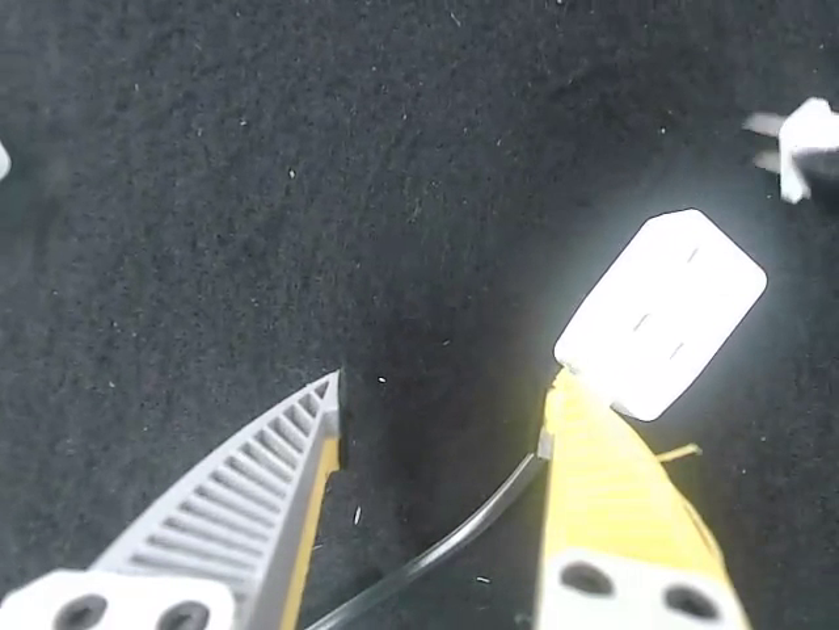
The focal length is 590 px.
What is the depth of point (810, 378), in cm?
17.3
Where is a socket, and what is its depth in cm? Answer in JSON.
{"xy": [662, 316], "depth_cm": 14.8}
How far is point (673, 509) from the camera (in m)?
0.092
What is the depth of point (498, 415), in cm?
16.0
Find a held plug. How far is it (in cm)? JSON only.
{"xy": [806, 147], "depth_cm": 15.5}
